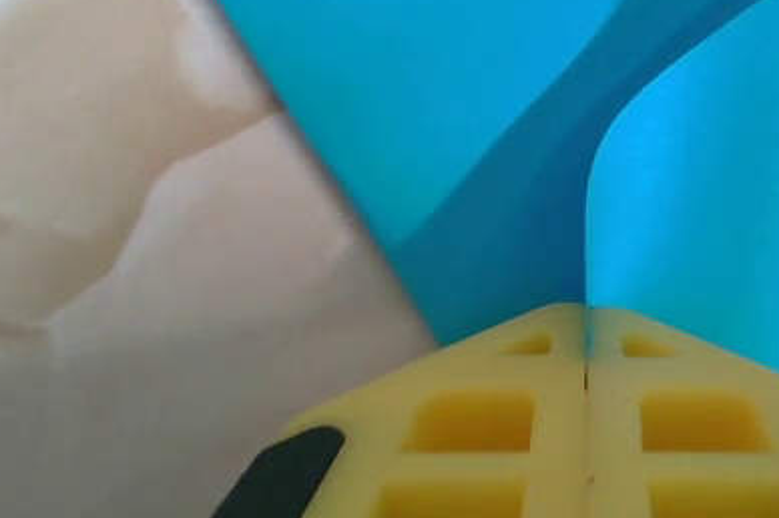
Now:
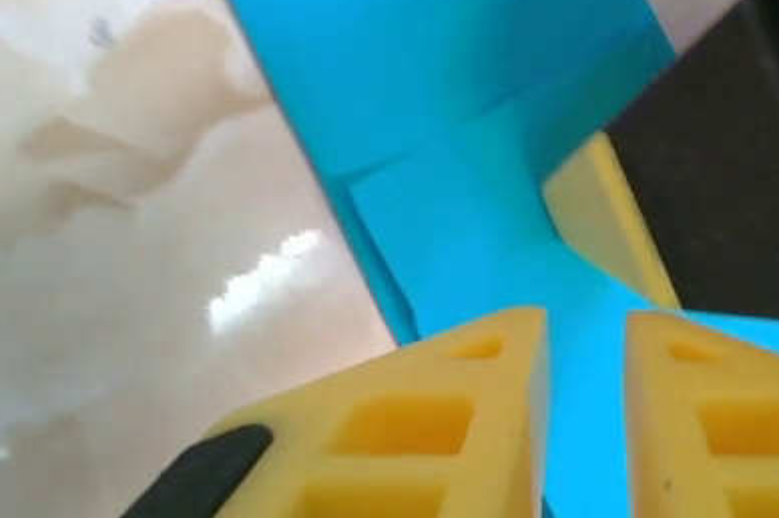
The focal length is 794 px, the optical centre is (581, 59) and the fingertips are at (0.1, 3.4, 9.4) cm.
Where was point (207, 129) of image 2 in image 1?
[159, 176]
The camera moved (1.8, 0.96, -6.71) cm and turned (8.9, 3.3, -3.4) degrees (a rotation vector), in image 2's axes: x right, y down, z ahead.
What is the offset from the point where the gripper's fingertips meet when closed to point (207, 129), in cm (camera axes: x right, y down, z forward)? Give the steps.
In image 1: (159, 176)
Lens distortion: small
With the camera's turn undone = (159, 176) rotated by (-8.9, -3.3, 3.4) degrees = (72, 283)
Shift in y = 283 - 129 = 154 px
Pixels from centre = 283 - 59 = 224 px
Depth = (focal length * move down - pixels from centre * move ahead) / shift = (794 * 0.96 - 224 * (-6.71)) / 154 = (762.24 - (-1503.04)) / 154 = 2265.28 / 154 = 14.7 cm
Right of the camera = (x - centre x) * depth / focal length = (207 - 581) * 14.7 / 794 = -6.9 cm
Down from the camera = (y - centre y) * depth / focal length = (129 - 59) * 14.7 / 794 = 1.3 cm
Offset = (right, down, depth) - fingertips = (-6.9, 1.3, 14.7) - (0.1, 3.4, 9.4) = (-7.0, -2.1, 5.3) cm
Between the fingers? no
